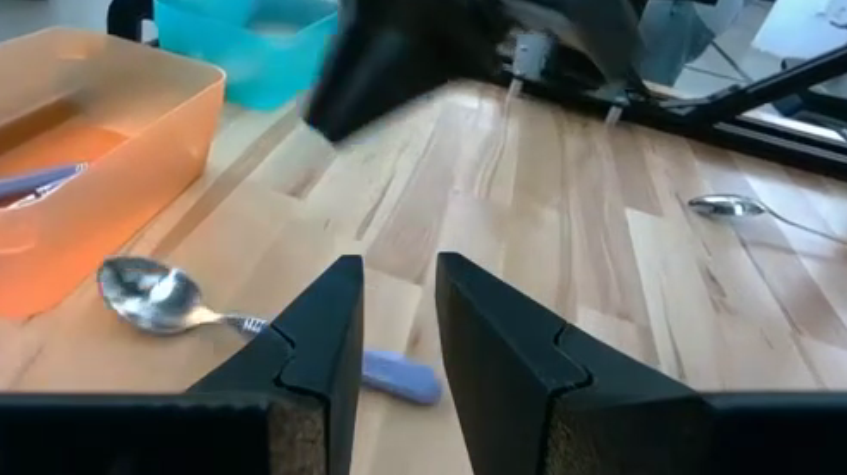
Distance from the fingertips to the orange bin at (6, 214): 6.8 inches.
